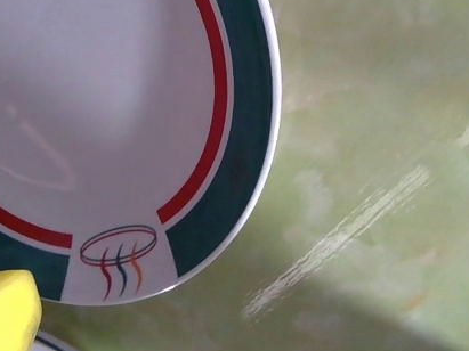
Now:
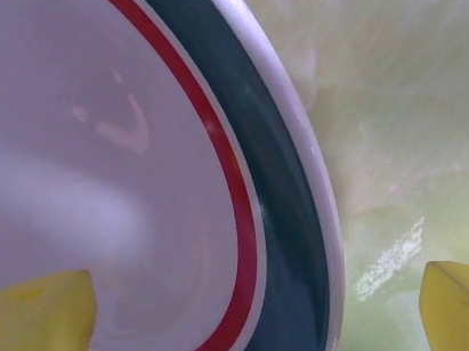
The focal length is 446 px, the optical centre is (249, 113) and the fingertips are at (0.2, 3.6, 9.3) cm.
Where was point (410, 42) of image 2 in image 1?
[330, 12]
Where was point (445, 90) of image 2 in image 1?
[344, 41]
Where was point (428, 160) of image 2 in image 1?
[330, 82]
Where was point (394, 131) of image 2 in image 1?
[314, 62]
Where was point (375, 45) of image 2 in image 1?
[312, 10]
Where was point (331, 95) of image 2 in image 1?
[284, 36]
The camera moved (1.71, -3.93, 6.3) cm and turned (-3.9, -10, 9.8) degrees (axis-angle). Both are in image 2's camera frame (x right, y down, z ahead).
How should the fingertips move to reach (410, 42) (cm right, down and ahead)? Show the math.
Same point in image 1: (330, 12)
Lens distortion: small
Corrected for the turn = (330, 12) rotated by (3.9, 10, -9.8) degrees = (393, -46)
Parallax in y = -46 - 42 = -88 px
Pixels from centre = -46 - 113 = -159 px
Depth = (focal length * move down - pixels from centre * move ahead) / parallax = (446 * (-3.93) - (-159) * 6.3) / (-88) = (-1752.78 - (-1001.7)) / (-88) = -751.08 / (-88) = 8.5 cm
Right of the camera = (x - centre x) * depth / focal length = (410 - 249) * 8.5 / 446 = 3.1 cm
Down from the camera = (y - centre y) * depth / focal length = (42 - 113) * 8.5 / 446 = -1.4 cm
From the fingertips = (right, down, depth) - fingertips = (3.1, -1.4, 8.5) - (0.2, 3.6, 9.3) = (2.9, -5.0, -0.8) cm
If I closed now, would that point be between the fingertips? no
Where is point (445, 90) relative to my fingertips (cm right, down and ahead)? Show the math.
Same point in image 1: (344, 41)
Lens distortion: small
Corrected for the turn = (344, 41) rotated by (3.9, 10, -9.8) degrees = (414, -18)
Parallax in y = -18 - 90 = -108 px
Pixels from centre = -18 - 113 = -131 px
Depth = (focal length * move down - pixels from centre * move ahead) / parallax = (446 * (-3.93) - (-131) * 6.3) / (-108) = (-1752.78 - (-825.3)) / (-108) = -927.48 / (-108) = 8.6 cm
Right of the camera = (x - centre x) * depth / focal length = (445 - 249) * 8.6 / 446 = 3.8 cm
Down from the camera = (y - centre y) * depth / focal length = (90 - 113) * 8.6 / 446 = -0.4 cm
From the fingertips = (right, down, depth) - fingertips = (3.8, -0.4, 8.6) - (0.2, 3.6, 9.3) = (3.6, -4.0, -0.7) cm
If I closed now, would that point be between the fingertips? no
